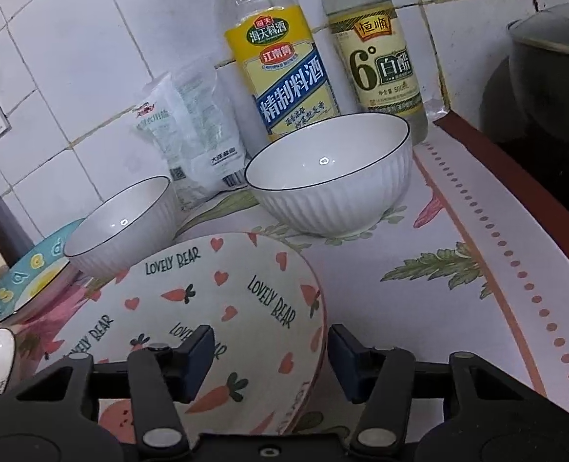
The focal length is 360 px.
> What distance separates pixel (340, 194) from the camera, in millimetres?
Estimated at 200 mm.
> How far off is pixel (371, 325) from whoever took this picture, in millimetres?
Depth: 180 mm.
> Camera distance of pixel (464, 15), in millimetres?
Somewhere near 306 mm.
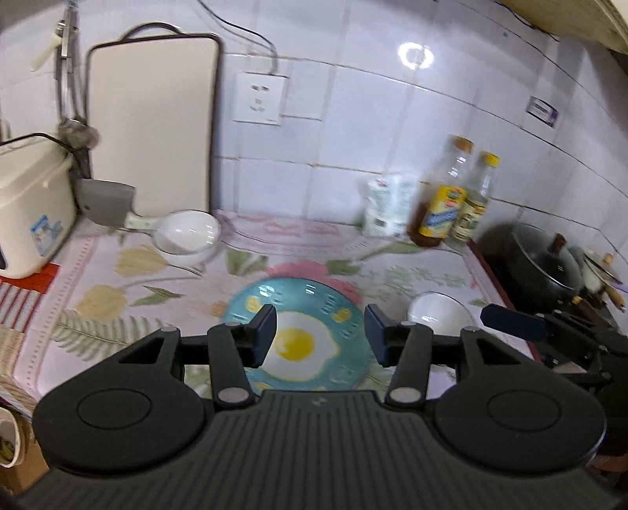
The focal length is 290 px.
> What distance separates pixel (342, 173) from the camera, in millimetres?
Estimated at 583 mm.
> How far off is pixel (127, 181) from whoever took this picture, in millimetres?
Depth: 480 mm.
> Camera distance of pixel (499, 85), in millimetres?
Somewhere near 462 mm.
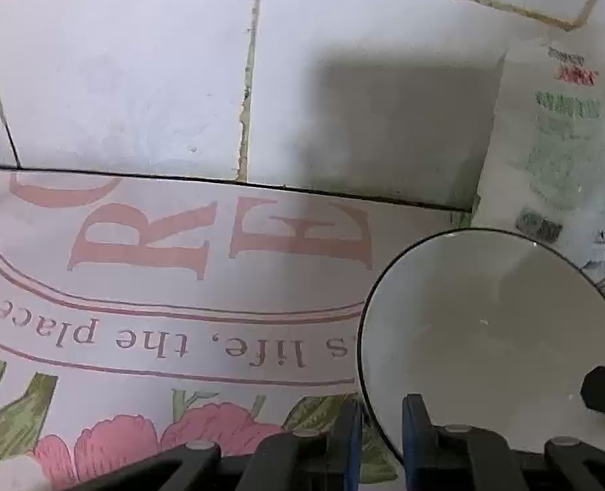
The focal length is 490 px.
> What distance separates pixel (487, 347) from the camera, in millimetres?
Estimated at 193 mm.
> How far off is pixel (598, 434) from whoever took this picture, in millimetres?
Depth: 151 mm.
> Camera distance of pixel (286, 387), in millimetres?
Somewhere near 209 mm.
